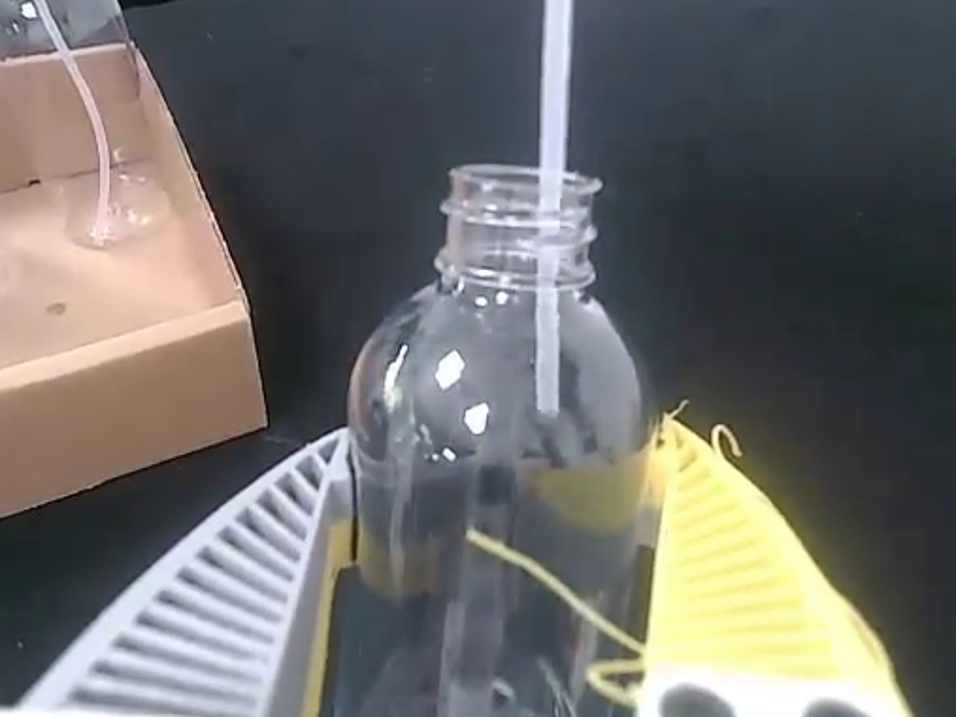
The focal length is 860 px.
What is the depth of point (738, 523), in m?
0.105
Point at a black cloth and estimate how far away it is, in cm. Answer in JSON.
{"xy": [836, 119], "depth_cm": 44.3}
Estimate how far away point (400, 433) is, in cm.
11.2
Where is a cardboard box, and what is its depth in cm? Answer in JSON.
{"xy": [115, 365], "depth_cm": 23.4}
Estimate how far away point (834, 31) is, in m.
0.507
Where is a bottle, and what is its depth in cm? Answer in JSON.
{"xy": [49, 17], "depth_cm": 26.3}
